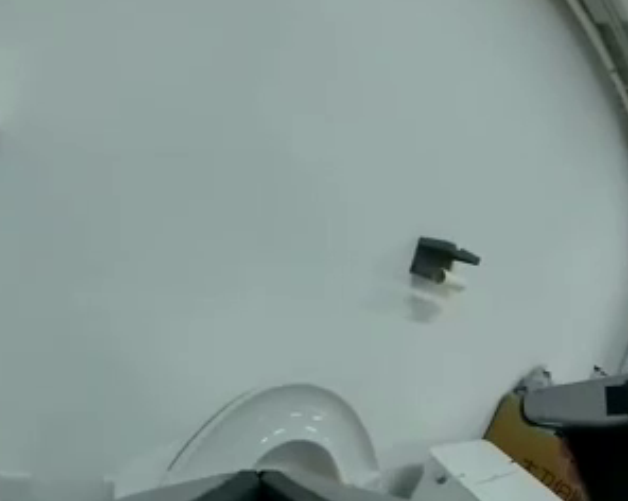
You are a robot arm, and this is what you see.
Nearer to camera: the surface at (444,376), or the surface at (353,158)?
surface at (353,158)
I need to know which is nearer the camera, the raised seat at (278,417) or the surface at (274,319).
raised seat at (278,417)
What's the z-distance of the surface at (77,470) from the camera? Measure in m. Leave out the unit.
0.471
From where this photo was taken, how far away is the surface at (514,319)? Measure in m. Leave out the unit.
1.237
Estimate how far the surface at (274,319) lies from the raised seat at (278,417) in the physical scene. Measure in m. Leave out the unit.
0.337
